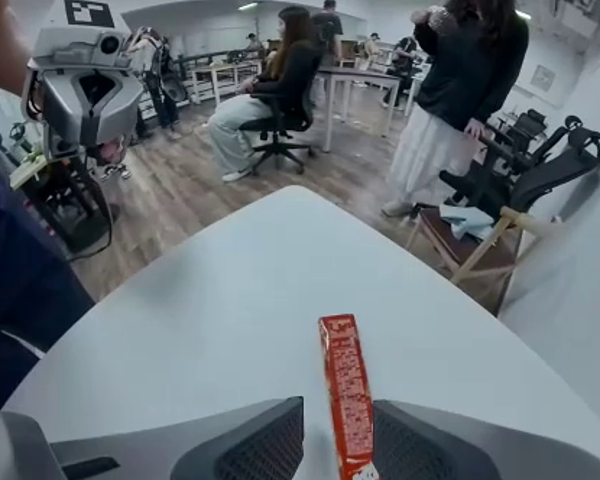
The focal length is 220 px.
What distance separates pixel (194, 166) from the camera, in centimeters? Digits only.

200.6

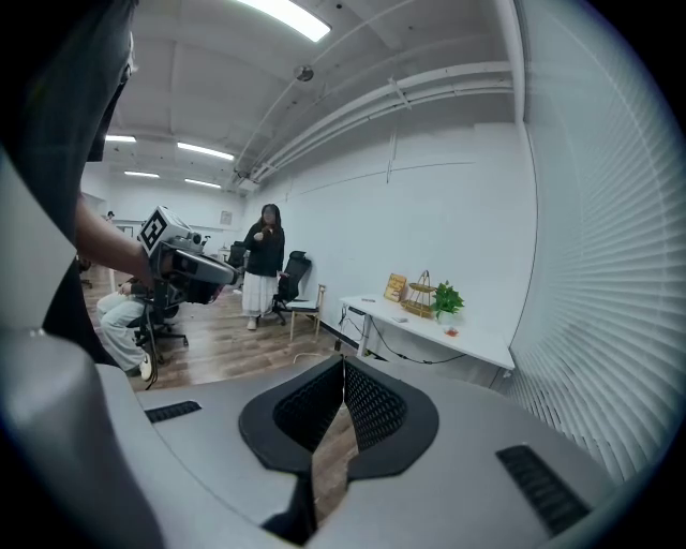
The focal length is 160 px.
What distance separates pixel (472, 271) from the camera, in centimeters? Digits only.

111.7

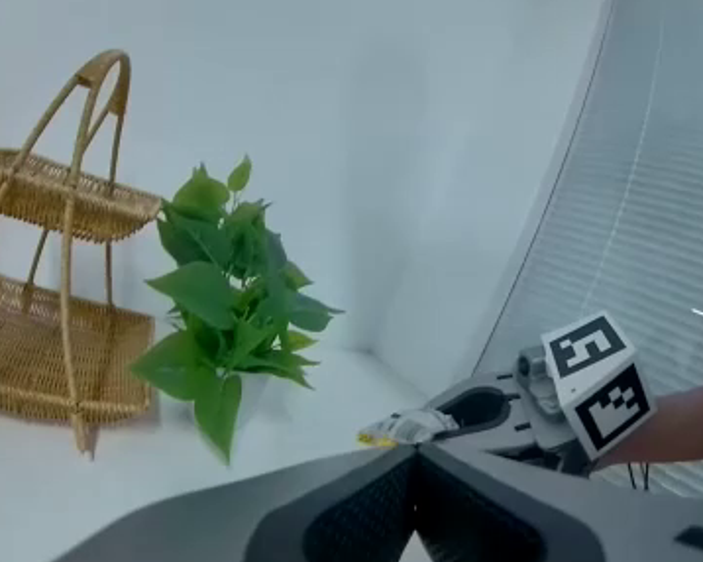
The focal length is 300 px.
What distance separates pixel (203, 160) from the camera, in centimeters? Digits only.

49.1

